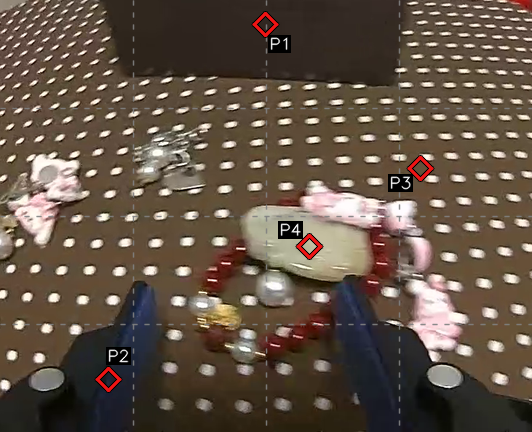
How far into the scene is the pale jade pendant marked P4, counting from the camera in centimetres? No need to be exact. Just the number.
15
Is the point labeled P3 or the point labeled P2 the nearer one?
point labeled P2
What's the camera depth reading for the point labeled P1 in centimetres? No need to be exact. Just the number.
19
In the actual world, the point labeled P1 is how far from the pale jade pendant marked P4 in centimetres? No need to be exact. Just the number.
10
